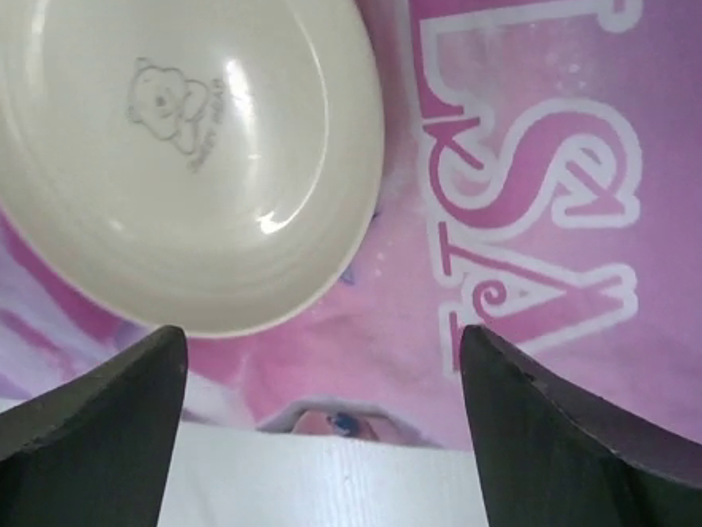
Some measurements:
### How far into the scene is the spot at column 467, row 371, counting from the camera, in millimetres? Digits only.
148

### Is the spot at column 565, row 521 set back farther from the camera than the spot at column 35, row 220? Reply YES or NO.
NO

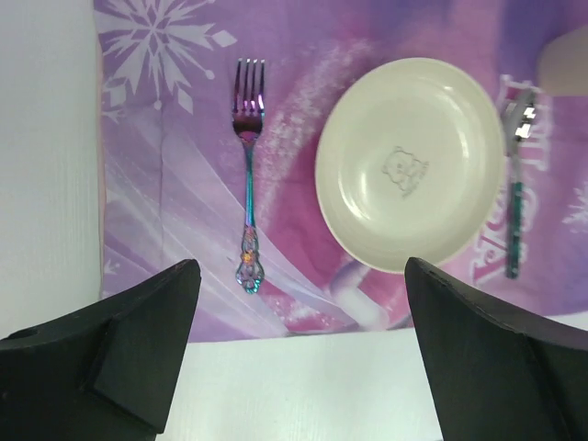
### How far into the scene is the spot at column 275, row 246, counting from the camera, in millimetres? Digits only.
332

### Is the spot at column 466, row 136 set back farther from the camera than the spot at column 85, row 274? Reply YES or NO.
YES

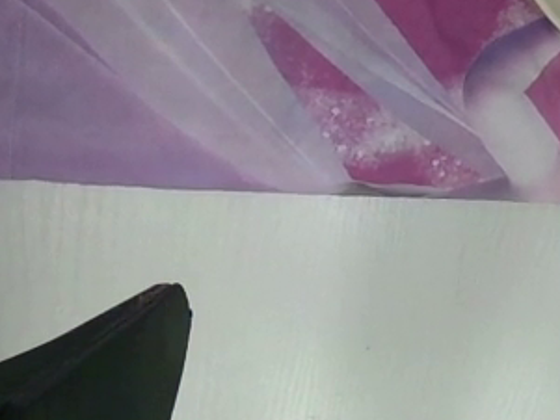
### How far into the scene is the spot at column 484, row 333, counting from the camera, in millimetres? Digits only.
364

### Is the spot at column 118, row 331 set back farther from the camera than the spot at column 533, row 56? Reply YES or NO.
NO

